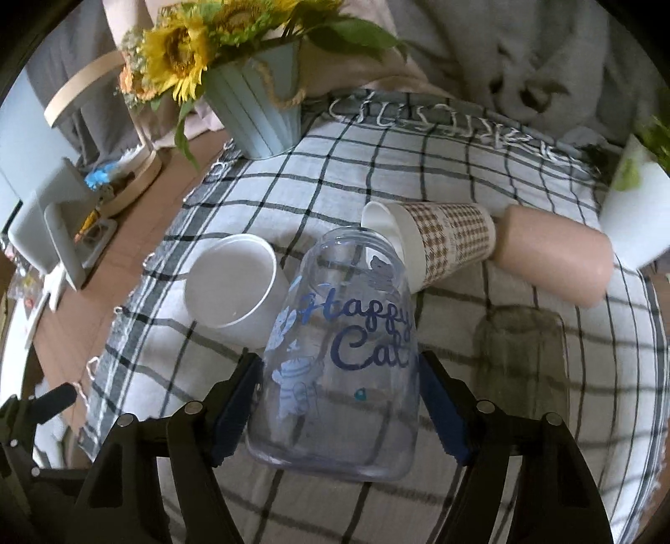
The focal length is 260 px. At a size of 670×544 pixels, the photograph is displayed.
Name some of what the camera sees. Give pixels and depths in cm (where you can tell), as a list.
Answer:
- checked paper cup [443, 240]: 15.8 cm
- white cup [233, 288]: 18.3 cm
- tan cylinder [552, 260]: 14.9 cm
- plaid cloth [440, 176]: 26.8 cm
- greenish glass [521, 359]
- clear cup [341, 364]

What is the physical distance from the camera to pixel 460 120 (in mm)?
296

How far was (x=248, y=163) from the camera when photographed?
32.7 centimetres

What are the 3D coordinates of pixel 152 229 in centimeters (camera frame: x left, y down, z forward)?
(27.0, -8.2, 29.6)

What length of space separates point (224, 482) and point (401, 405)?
0.16m

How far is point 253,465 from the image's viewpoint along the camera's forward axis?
0.15 m

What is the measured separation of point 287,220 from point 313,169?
9.0 centimetres

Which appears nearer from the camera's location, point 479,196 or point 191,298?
point 191,298

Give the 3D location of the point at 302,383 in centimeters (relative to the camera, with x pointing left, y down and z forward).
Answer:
(1.2, 3.2, 8.1)

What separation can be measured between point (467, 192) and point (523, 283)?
12.1 centimetres

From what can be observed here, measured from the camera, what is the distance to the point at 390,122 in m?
0.34

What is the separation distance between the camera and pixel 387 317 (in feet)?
0.32

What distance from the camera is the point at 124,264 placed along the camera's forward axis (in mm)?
271

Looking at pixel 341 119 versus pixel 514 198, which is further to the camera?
pixel 341 119

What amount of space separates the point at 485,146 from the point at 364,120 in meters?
0.19

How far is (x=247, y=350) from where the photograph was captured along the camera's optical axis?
19.2 cm

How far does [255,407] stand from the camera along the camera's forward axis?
0.09 metres

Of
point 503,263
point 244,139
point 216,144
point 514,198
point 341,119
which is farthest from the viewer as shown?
point 216,144
